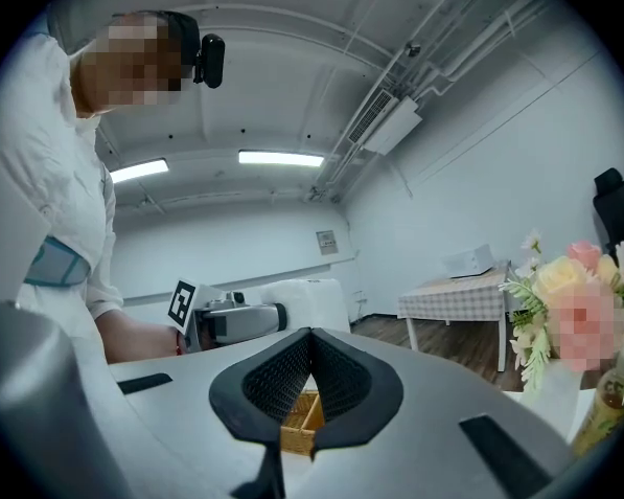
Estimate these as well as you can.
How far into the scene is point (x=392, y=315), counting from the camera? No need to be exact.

approximately 287 cm

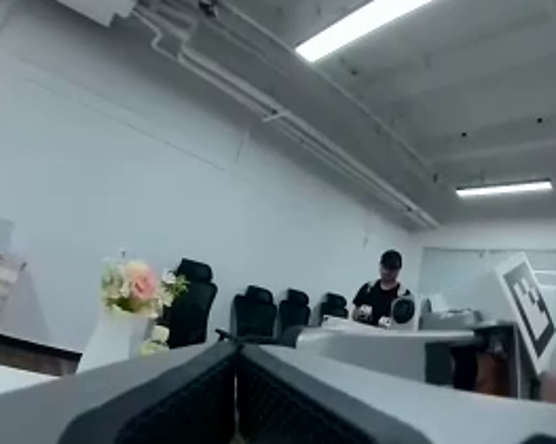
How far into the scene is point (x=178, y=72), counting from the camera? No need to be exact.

approximately 290 cm

